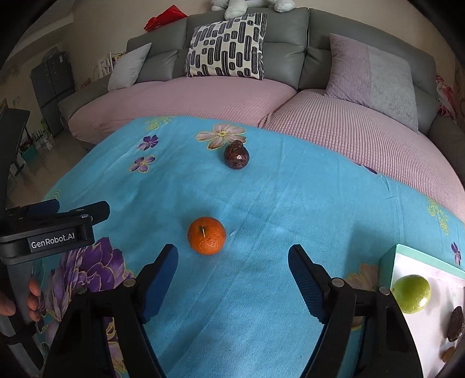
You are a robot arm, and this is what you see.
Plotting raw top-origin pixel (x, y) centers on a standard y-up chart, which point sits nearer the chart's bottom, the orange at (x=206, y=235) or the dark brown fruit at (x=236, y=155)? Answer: The dark brown fruit.
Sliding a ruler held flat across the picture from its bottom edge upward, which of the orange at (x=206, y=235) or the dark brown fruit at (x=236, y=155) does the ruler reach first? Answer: The orange.
